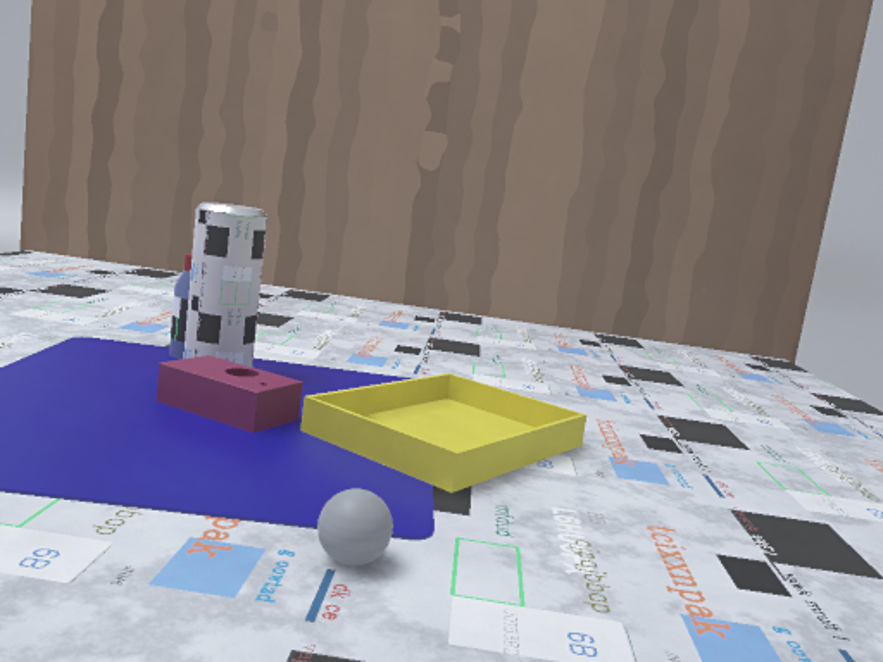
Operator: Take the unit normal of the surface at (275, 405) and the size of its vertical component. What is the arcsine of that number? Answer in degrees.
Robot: approximately 0°
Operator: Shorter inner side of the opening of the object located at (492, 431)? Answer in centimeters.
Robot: approximately 11.9 centimeters
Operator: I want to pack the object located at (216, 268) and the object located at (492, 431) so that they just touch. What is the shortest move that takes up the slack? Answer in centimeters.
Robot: approximately 11.1 centimeters
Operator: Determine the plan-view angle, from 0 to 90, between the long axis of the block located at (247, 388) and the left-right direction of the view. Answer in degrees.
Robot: approximately 28°
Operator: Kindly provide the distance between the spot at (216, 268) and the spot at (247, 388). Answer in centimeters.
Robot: approximately 12.9 centimeters
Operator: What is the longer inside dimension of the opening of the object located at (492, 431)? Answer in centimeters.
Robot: approximately 15.3 centimeters
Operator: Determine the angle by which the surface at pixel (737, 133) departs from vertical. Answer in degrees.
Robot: approximately 0°
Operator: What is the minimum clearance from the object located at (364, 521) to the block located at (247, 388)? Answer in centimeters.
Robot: approximately 15.7 centimeters
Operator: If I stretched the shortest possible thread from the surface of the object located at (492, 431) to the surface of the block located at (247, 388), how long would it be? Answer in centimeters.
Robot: approximately 1.6 centimeters
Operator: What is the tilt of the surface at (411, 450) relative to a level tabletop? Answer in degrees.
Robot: approximately 90°
